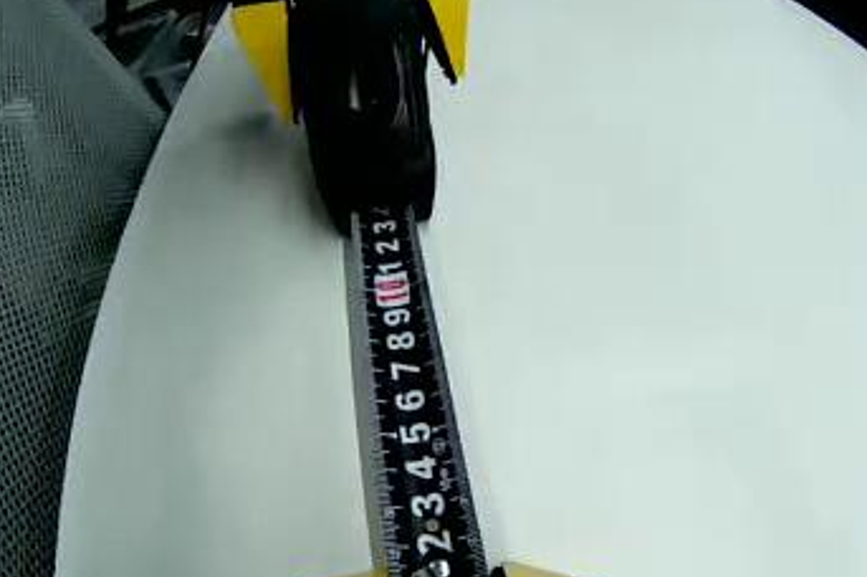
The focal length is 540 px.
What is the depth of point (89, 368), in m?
0.174
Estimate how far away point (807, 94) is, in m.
0.262
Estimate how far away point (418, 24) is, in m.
0.184
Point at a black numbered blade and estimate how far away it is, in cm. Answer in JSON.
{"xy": [436, 560], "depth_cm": 12.0}
